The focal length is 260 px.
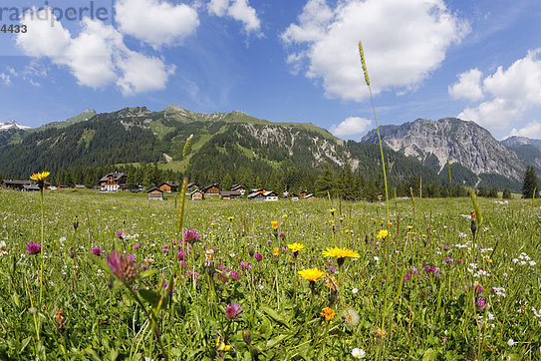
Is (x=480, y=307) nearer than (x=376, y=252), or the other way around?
(x=480, y=307)

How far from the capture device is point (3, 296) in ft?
7.90

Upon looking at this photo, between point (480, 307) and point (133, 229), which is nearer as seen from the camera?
point (480, 307)

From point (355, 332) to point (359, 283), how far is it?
1.06m

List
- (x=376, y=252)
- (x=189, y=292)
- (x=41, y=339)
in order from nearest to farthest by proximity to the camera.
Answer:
(x=41, y=339)
(x=189, y=292)
(x=376, y=252)

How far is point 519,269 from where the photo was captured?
154 inches

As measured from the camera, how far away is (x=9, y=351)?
168 cm

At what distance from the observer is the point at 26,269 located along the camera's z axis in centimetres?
290

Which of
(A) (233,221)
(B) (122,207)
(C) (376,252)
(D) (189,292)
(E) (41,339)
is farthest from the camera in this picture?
(B) (122,207)

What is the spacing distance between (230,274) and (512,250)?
15.6 ft

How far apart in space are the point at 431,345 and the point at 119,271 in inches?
107

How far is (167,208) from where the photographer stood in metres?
16.4

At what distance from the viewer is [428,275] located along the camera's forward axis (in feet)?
10.6

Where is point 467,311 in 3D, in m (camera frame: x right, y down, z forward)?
(1.80, 1.21, 2.42)

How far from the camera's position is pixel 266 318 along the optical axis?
7.61 feet

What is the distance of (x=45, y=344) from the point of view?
1.87 metres

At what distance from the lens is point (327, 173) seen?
66.8 meters

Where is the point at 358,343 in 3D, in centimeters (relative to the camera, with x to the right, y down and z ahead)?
(73, 137, 218)

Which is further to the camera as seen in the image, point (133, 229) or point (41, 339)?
point (133, 229)

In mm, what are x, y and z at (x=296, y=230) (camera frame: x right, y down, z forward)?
(618, 1260, 6349)

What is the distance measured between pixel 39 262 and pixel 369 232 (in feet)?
20.9

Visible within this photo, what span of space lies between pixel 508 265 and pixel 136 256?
5429 mm

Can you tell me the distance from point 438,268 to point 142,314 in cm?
369
